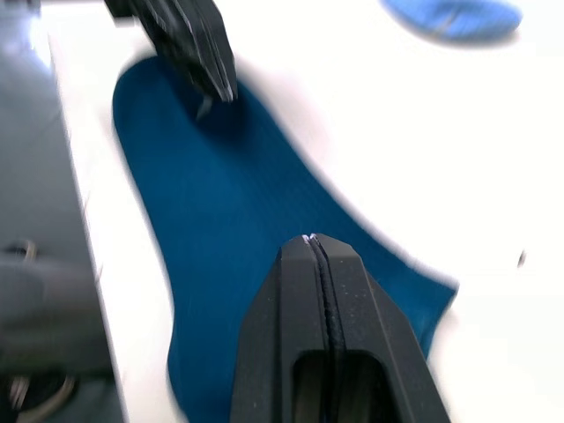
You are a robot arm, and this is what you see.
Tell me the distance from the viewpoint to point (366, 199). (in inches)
6.1 inches

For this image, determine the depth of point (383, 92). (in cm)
20.4 centimetres

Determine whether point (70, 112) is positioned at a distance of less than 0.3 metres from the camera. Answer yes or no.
yes

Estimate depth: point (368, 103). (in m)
0.197 metres

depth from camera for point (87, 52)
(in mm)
236 millimetres

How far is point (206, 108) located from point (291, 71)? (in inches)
2.6 inches

